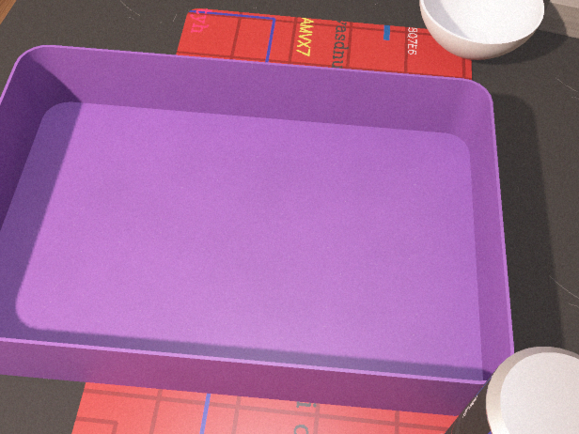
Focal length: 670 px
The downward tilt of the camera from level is 58°.
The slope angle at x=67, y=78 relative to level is 90°.
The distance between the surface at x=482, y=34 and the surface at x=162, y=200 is 28.9cm.
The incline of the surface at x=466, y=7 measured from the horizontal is 46°.
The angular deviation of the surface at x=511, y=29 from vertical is 41°.
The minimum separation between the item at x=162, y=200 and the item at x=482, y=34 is 5.0cm.
